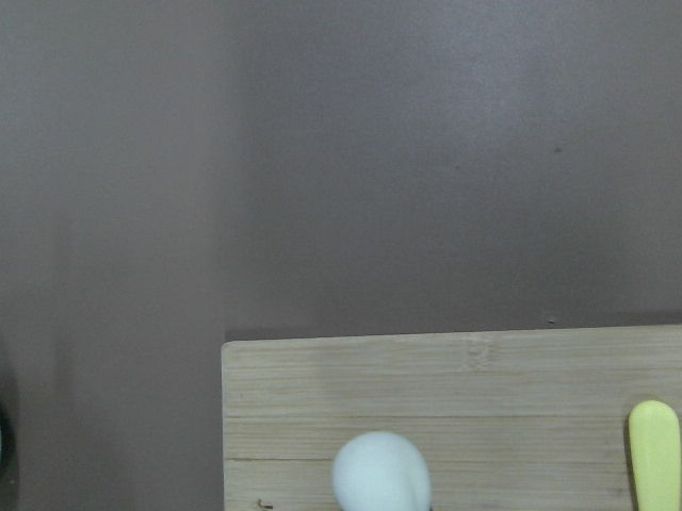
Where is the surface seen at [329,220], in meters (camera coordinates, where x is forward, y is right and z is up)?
(0.298, -0.008, 0.020)

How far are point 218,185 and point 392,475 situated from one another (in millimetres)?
202

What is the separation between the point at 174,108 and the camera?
323 millimetres

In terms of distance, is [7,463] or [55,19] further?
[55,19]

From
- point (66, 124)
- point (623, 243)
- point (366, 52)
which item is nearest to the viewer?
point (623, 243)

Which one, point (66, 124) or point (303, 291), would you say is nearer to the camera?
point (303, 291)

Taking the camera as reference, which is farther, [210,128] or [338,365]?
[210,128]

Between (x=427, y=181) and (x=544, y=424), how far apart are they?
0.15 meters

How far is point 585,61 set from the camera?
11.01 inches

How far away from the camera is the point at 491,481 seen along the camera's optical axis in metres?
0.26

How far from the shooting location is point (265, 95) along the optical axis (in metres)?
0.31

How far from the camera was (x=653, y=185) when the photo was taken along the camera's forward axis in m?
0.27

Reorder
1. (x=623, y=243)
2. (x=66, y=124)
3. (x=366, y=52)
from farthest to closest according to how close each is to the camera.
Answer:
(x=66, y=124) > (x=366, y=52) > (x=623, y=243)

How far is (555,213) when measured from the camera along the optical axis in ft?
0.90

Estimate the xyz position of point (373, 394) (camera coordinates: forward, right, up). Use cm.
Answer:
(27.2, 1.7, -7.8)

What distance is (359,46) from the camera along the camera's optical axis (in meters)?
0.30

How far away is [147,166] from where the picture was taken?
323 mm

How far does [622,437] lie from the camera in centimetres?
24.8

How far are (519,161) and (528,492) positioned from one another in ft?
0.58

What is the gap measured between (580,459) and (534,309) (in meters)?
0.08

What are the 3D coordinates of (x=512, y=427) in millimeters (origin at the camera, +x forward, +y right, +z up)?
(257, 89, -91)

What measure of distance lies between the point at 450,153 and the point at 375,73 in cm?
6.8

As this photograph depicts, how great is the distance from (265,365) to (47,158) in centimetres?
21.2
